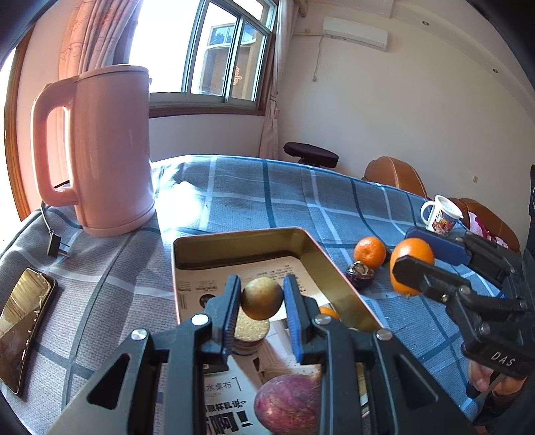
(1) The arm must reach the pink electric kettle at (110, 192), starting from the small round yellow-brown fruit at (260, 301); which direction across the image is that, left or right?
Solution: left
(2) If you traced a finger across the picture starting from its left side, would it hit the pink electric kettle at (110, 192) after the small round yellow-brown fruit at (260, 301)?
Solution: no
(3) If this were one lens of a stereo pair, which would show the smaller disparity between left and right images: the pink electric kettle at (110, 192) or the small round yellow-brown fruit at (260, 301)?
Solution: the pink electric kettle
